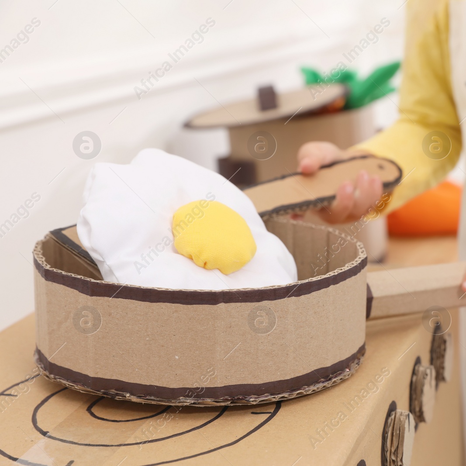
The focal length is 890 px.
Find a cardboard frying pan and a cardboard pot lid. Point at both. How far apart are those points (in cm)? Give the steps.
Cardboard frying pan: at (235, 320), depth ~ 49.8 cm
Cardboard pot lid: at (277, 112), depth ~ 92.9 cm
Offset across the image ~ 17.6 cm
Depth offset = 92.9 - 49.8 = 43.1 cm
Distance = sqrt(offset across the image**2 + depth offset**2) = sqrt(17.6**2 + 43.1**2) = 46.6 cm
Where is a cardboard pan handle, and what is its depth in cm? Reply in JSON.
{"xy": [433, 288], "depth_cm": 61.4}
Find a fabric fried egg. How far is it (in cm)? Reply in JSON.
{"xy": [178, 228], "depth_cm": 54.3}
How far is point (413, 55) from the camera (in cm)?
86.6
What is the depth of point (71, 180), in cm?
80.0
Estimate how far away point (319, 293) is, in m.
0.514
